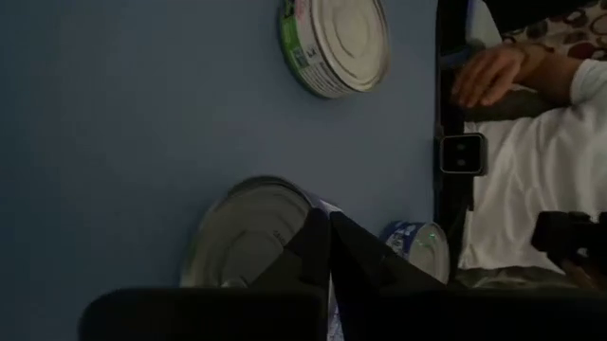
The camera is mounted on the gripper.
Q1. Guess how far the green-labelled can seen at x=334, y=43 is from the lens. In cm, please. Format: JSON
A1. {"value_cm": 19.2}

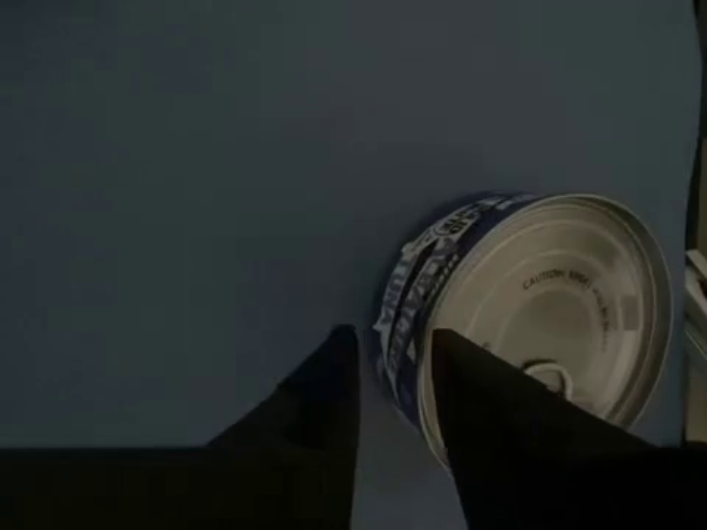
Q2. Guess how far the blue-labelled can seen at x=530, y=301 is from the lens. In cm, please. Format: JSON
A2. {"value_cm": 12.3}

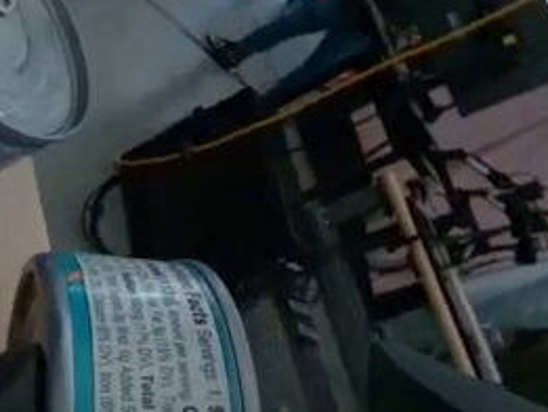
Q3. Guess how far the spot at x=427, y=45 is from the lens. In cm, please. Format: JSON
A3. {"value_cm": 272.6}

